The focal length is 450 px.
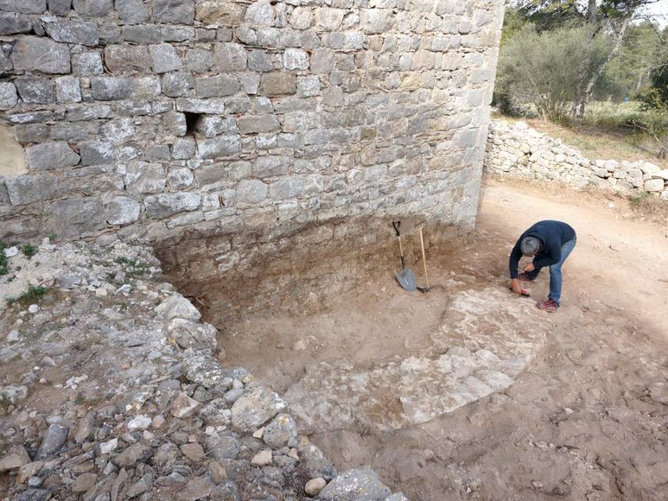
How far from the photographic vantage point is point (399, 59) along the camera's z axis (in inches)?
202

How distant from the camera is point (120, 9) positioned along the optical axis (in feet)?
11.1

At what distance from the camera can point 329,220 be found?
527cm

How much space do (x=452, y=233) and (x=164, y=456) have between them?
18.1 ft

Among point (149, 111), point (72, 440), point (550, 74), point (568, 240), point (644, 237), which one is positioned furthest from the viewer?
point (550, 74)

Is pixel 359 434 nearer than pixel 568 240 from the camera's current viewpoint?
Yes

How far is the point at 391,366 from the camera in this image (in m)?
4.53

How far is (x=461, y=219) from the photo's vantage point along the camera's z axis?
693 centimetres

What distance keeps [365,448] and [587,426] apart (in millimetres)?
1951

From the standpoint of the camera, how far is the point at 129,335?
10.2 ft

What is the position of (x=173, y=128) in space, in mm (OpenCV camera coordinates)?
(-1356, -1033, 3865)

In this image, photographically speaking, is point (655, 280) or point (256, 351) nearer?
point (256, 351)

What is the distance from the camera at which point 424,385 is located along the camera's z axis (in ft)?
14.1

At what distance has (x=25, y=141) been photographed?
3.29 m

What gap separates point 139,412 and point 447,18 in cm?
526

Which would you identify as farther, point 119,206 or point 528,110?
point 528,110

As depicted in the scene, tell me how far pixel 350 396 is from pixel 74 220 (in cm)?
275

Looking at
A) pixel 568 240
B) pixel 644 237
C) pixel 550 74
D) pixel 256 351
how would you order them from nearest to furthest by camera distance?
1. pixel 256 351
2. pixel 568 240
3. pixel 644 237
4. pixel 550 74

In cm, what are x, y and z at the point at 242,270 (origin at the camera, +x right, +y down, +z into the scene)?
(-97, 21, 482)

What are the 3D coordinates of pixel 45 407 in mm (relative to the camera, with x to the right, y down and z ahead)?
(-1572, 855, 2510)

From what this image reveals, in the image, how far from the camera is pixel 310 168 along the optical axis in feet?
15.9

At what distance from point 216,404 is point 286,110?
9.60ft

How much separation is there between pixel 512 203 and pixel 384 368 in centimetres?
632
